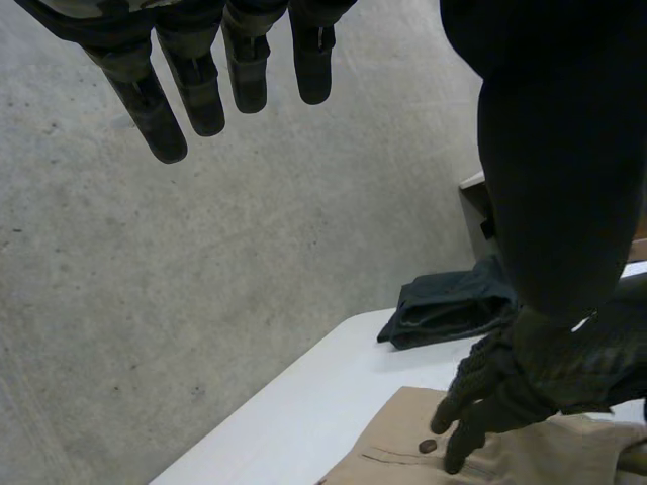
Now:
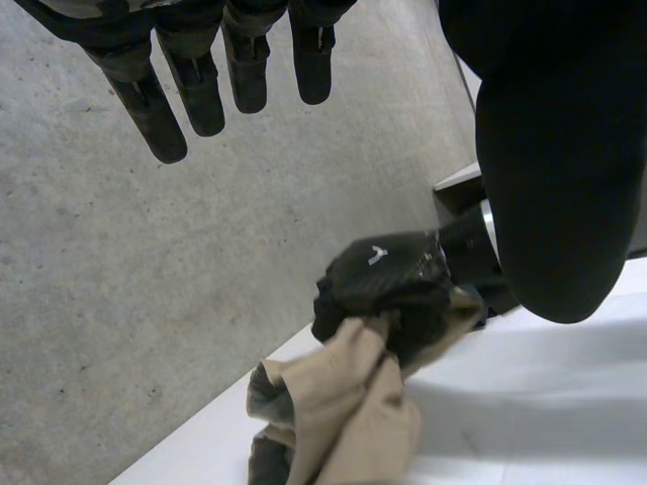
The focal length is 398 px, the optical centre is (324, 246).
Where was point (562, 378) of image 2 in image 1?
hidden
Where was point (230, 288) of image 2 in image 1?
[265, 290]
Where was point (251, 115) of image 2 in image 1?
[280, 122]
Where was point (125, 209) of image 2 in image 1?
[167, 217]
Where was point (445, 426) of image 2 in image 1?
hidden
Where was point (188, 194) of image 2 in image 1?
[223, 201]
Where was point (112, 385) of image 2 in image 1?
[160, 383]
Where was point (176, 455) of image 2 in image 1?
[220, 449]
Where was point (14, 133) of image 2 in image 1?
[68, 150]
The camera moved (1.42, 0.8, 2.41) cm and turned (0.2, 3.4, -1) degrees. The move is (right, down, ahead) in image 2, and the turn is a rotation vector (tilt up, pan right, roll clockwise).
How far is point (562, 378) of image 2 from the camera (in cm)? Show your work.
Match in image 1: hidden, so can't triangulate
Depth ≈ 40.1 cm
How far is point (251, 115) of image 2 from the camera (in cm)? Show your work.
Match in image 1: (280, 122)
Lens distortion: small
With the camera's turn undone = (280, 122) rotated by (-0.2, -3.4, 1) degrees = (258, 122)
Shift in x = 258 - 251 = 7 px, too small to triangulate
Depth ≈ 98.9 cm
